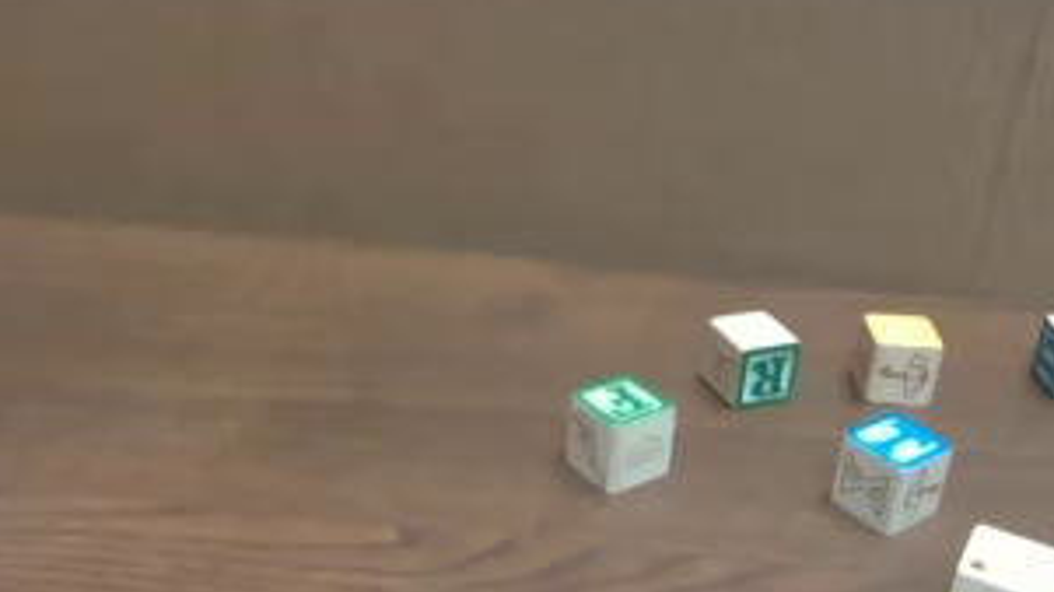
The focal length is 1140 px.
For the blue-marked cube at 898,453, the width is 0.039 meters.
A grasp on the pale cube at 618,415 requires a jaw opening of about 0.040 meters.
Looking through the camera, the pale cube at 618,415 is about 0.422 meters away.
